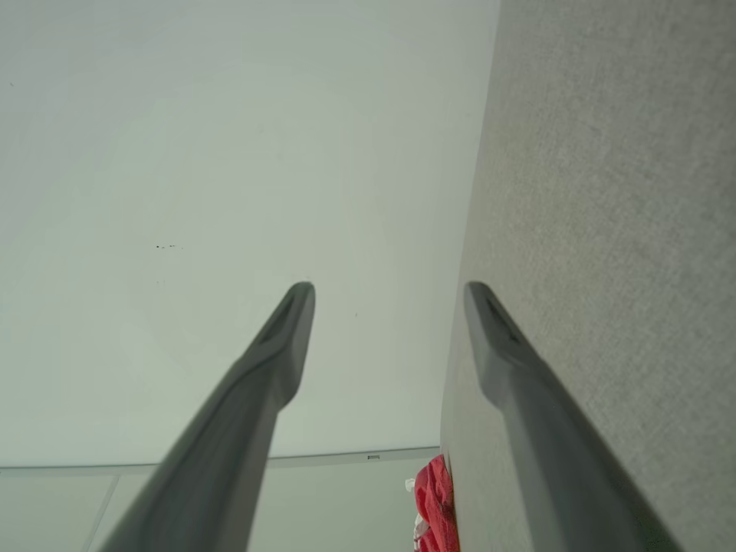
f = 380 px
camera depth of the spot at pixel (x=21, y=98): 544 millimetres
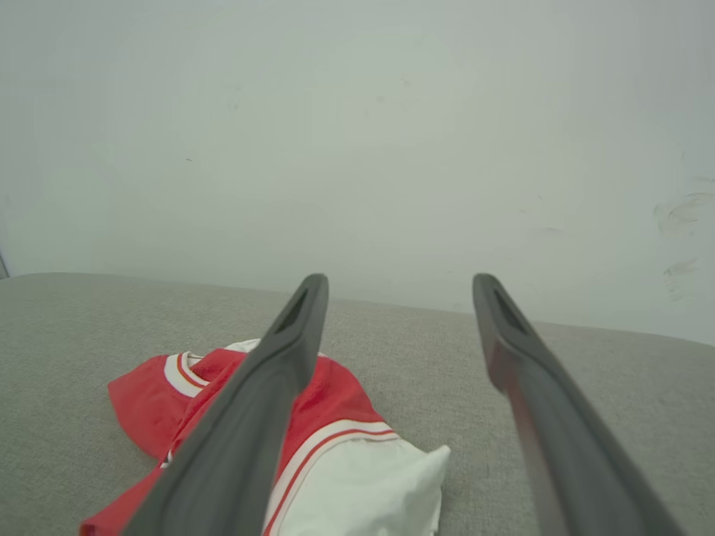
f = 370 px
camera depth of the spot at pixel (x=250, y=98): 633 millimetres
